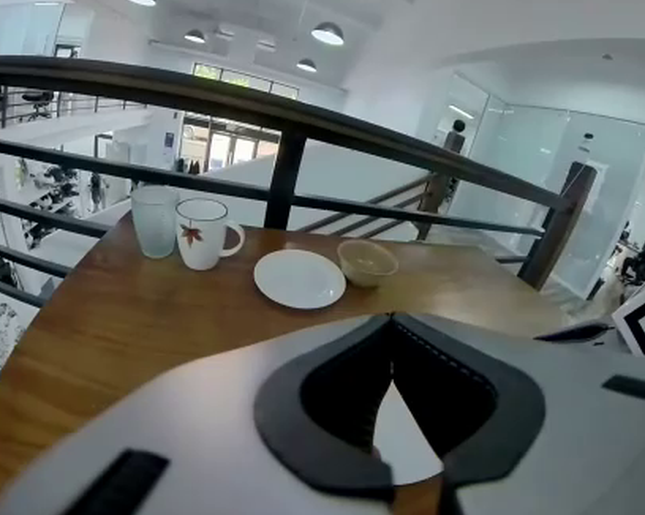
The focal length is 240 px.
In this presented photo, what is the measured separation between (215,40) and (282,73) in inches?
61.16

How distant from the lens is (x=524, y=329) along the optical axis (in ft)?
1.279

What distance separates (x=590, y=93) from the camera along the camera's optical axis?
4.974 ft

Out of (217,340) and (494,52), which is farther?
(494,52)

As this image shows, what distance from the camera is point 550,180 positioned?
2.519 m

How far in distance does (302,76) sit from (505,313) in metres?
5.815

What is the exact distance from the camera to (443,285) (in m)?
0.499

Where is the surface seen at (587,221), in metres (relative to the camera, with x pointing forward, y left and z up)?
(2.118, -3.749, 0.299)

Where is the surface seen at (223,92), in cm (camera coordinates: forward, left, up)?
(41.7, 22.0, 31.9)

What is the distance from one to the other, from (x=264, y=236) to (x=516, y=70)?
442.2cm

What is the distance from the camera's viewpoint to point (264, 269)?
0.414m

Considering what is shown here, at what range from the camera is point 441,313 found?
1.360 feet

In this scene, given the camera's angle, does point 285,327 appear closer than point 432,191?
Yes

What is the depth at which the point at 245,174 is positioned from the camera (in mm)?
1815

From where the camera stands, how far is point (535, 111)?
255.4 centimetres

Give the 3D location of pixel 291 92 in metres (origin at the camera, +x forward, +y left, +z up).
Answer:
(4.561, 0.852, 3.544)

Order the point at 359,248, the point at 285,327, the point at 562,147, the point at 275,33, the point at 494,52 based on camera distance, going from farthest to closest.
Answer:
1. the point at 275,33
2. the point at 562,147
3. the point at 494,52
4. the point at 359,248
5. the point at 285,327

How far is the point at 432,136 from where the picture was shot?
115.20 inches

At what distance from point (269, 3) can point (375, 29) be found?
2.023 metres

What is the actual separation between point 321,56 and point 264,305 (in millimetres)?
5638

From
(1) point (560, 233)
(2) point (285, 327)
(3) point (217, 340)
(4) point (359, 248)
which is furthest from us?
(1) point (560, 233)

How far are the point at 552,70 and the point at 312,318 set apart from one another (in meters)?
4.428

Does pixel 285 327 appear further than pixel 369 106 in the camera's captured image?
No
